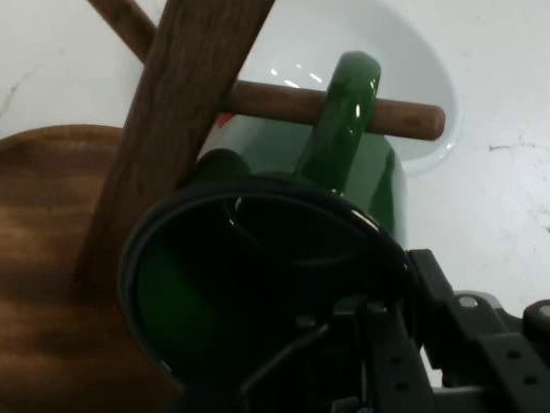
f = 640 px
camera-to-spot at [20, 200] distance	24.5 centimeters
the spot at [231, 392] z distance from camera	12.0 centimeters
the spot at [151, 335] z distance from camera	19.6 centimeters
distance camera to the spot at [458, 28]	51.4 centimeters
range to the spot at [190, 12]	13.3 centimeters
